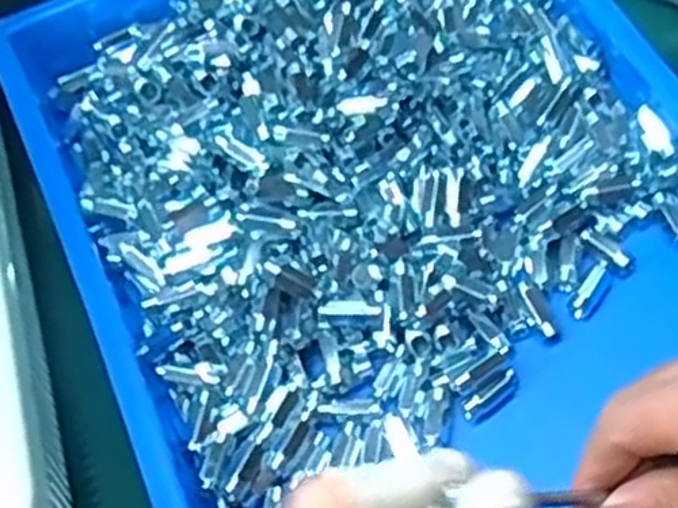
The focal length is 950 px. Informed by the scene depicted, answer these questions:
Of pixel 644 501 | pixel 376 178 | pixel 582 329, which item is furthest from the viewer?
pixel 376 178

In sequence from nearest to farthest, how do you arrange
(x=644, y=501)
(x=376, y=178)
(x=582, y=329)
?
(x=644, y=501), (x=582, y=329), (x=376, y=178)

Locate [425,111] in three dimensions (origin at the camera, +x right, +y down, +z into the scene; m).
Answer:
(0.042, -0.068, 0.466)

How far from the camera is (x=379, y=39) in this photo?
0.47 meters

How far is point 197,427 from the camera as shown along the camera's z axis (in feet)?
1.36

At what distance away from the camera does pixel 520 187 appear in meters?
0.46

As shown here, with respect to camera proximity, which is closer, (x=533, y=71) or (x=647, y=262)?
(x=647, y=262)

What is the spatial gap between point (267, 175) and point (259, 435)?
0.407ft

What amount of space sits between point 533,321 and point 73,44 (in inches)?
12.05

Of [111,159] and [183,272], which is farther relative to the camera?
[111,159]

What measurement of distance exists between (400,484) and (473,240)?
0.20 meters

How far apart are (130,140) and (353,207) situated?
115mm

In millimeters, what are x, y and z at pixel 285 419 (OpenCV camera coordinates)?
(-22, 71, 410)

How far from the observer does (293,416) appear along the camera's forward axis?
41.1cm

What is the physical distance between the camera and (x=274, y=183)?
0.46 m

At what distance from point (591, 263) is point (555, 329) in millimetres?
38

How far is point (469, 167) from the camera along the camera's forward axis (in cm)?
45.5

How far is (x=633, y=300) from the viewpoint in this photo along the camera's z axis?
16.63 inches

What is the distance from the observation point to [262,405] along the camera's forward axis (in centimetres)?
41.4

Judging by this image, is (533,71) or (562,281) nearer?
(562,281)

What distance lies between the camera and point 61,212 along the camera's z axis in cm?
47.3

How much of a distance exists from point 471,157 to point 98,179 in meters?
0.18

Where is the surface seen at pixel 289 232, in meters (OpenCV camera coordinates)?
(-0.021, -0.009, 0.443)
